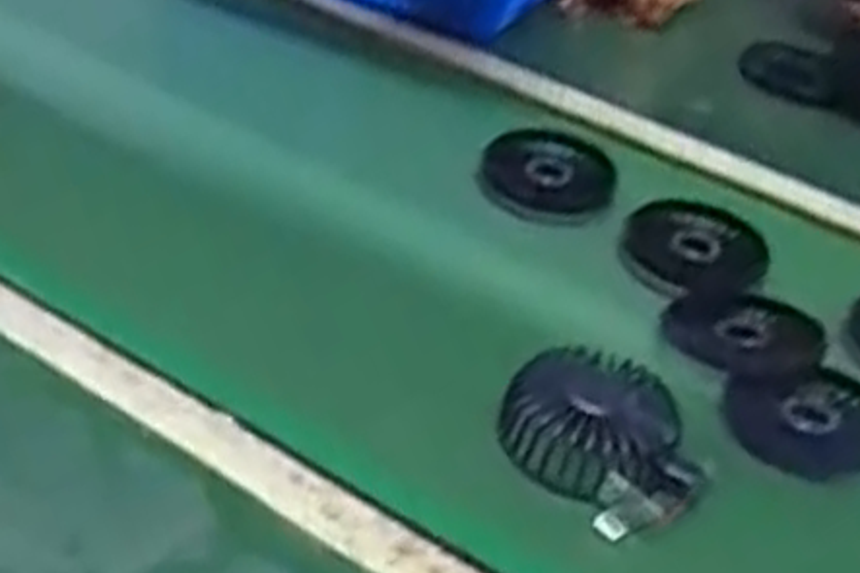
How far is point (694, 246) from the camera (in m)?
0.782
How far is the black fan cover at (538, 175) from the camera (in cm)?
84.0
